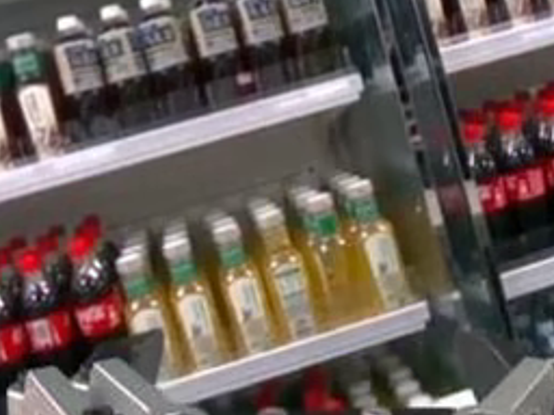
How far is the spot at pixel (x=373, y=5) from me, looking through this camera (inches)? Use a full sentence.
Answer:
Along the camera's viewing axis, the spot at pixel (x=373, y=5) is 37.4 inches out.
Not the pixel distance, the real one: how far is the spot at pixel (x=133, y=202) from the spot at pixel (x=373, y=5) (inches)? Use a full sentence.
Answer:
From the spot at pixel (x=133, y=202) to the spot at pixel (x=373, y=5) it is 24.1 inches.
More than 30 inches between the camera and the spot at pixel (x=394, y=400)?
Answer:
yep
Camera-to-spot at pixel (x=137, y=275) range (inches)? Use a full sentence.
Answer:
In camera coordinates, the spot at pixel (x=137, y=275) has a depth of 40.8 inches.
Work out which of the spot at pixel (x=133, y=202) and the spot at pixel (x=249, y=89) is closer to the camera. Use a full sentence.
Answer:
Of the spot at pixel (x=133, y=202) and the spot at pixel (x=249, y=89), the lower depth value goes to the spot at pixel (x=249, y=89).
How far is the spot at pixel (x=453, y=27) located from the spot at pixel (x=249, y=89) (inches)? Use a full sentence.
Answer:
The segment joining the spot at pixel (x=453, y=27) and the spot at pixel (x=249, y=89) has a length of 13.3 inches.
